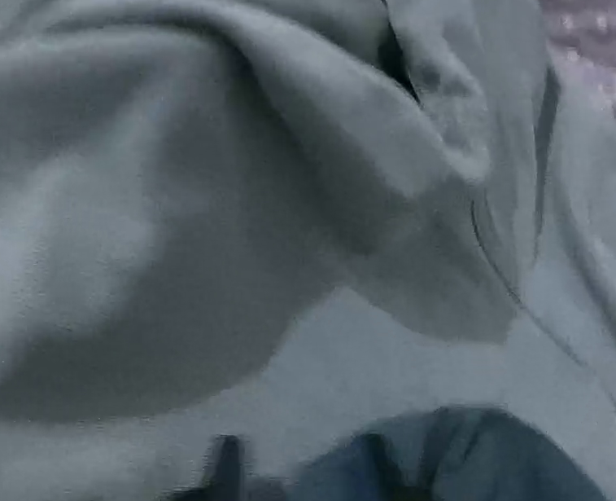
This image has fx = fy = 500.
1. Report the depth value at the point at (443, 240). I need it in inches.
roughly 8.3 inches
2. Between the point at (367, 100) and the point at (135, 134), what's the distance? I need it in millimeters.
roughly 73 millimeters
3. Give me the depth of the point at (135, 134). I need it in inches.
roughly 5.2 inches
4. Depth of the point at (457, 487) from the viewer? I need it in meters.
roughly 0.156 meters
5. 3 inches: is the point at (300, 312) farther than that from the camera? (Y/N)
Y
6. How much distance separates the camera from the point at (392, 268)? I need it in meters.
roughly 0.196 meters
